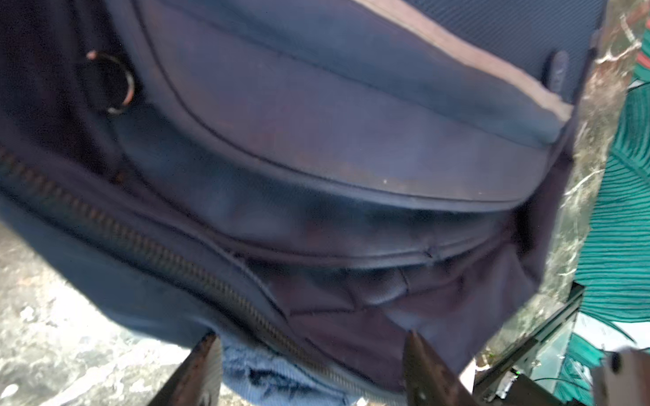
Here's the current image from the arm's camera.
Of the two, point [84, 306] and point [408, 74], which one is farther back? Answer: point [84, 306]
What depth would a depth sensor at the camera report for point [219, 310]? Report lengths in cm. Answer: 8.8cm
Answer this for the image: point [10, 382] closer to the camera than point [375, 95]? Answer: no
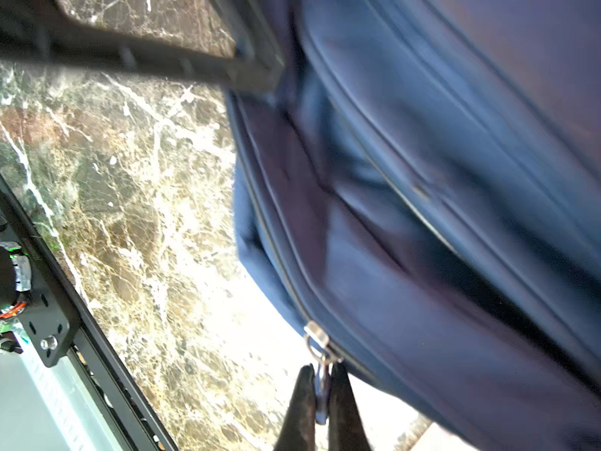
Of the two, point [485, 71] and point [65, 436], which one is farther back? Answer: point [65, 436]
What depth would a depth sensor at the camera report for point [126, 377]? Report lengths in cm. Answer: 24.3cm
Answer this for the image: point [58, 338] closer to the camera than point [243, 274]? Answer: no
